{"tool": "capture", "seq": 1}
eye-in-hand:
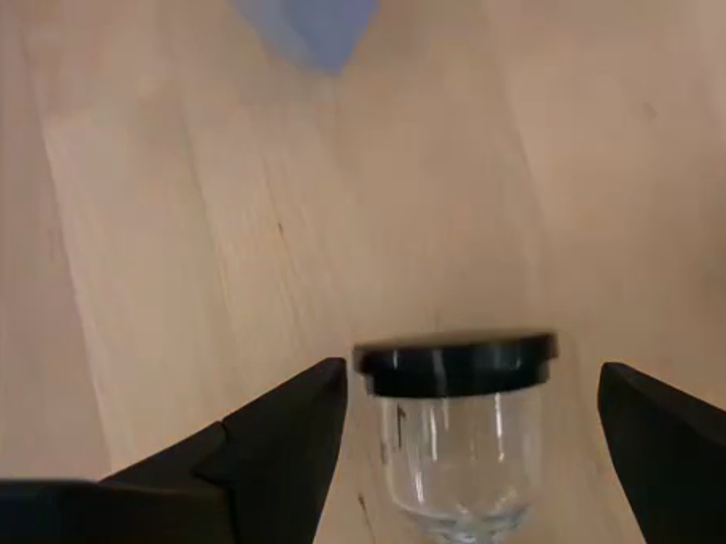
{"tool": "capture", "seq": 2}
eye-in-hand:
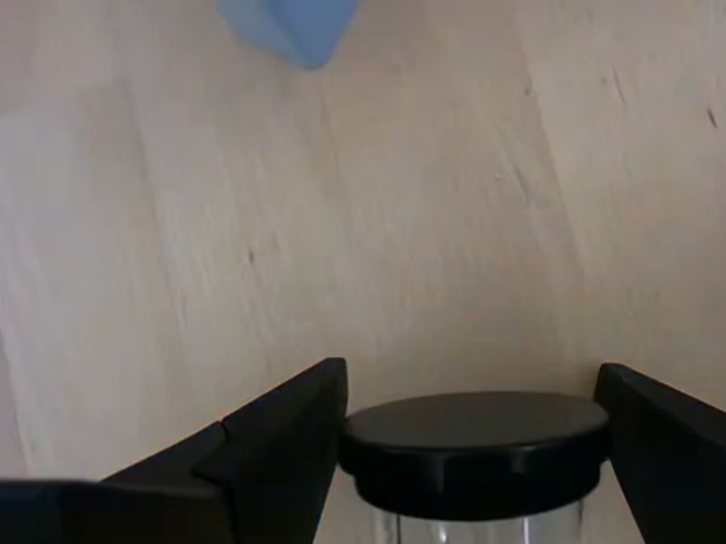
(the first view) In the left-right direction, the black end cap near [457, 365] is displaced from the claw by 0.4 cm to the left.
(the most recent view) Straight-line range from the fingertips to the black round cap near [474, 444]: 3.5 cm.
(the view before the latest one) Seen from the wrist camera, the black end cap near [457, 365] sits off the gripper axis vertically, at 0.9 cm up.
